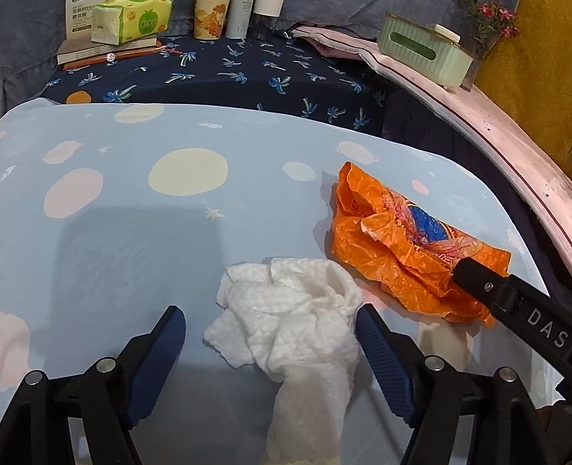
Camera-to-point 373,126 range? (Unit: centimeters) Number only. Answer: 63.6
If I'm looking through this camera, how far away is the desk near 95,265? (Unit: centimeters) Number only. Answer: 11.8
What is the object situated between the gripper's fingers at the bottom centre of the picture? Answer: It is a crumpled white tissue.
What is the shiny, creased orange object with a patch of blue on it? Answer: It appears to be a crumpled orange plastic wrapper.
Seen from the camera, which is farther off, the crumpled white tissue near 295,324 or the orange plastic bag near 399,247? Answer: orange plastic bag
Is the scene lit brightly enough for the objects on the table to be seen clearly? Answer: Yes, the scene is lit well enough for the objects on the table to be seen clearly.
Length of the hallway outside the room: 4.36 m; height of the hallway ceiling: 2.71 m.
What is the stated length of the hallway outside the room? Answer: 4.36 m
